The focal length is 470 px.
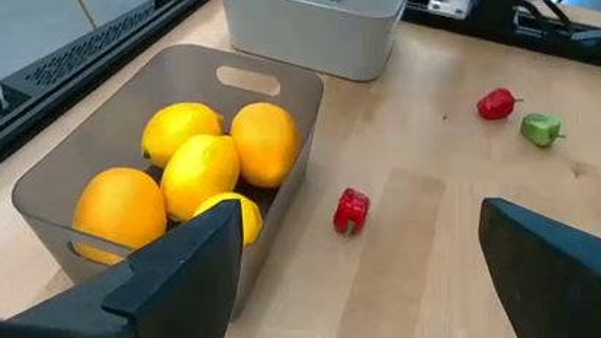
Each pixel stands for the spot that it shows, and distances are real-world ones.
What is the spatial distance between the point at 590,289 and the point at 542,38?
0.592 m

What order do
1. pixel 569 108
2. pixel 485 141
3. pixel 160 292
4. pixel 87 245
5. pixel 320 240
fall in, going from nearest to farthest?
1. pixel 160 292
2. pixel 87 245
3. pixel 320 240
4. pixel 485 141
5. pixel 569 108

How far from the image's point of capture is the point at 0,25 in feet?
7.064

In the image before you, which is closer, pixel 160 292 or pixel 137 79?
pixel 160 292

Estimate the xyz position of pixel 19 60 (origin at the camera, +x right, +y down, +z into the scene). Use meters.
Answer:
(-1.166, -0.453, 1.968)

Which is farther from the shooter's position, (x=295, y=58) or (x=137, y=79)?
(x=295, y=58)

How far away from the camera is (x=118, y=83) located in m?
0.483

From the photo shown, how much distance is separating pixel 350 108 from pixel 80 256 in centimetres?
28.9

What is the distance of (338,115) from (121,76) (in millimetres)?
230

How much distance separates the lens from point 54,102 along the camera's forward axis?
0.431 meters

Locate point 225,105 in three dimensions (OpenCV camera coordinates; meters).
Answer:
(-0.064, -0.055, 0.407)

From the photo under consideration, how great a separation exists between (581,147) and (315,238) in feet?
0.950

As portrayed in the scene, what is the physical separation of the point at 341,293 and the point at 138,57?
0.352 metres

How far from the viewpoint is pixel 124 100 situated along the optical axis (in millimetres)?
353

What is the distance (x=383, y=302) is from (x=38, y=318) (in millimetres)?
285

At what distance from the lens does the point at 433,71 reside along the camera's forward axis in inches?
20.90

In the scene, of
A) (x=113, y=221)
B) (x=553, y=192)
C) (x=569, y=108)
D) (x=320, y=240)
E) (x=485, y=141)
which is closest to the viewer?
(x=113, y=221)

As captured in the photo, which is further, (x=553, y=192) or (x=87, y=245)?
(x=553, y=192)

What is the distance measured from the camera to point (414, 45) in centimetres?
57.3

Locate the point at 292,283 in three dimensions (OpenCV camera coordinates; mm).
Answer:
(-5, 78, 328)

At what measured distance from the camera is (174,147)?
0.353 meters

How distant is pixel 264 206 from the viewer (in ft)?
1.221

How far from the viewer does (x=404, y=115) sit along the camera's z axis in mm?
469
